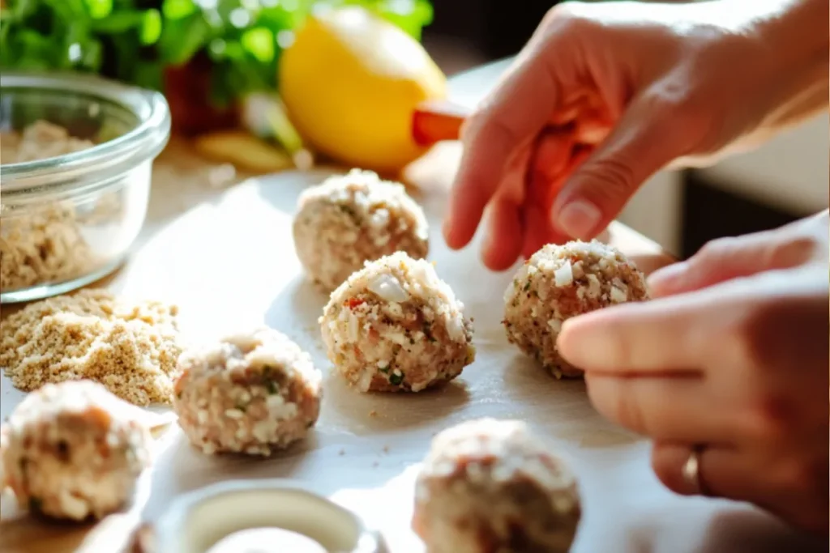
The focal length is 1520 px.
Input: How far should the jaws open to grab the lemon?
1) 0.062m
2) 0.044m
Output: 1
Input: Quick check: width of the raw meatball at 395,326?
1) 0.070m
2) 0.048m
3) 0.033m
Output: 2
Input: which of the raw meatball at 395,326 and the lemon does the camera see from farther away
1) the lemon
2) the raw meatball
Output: 1
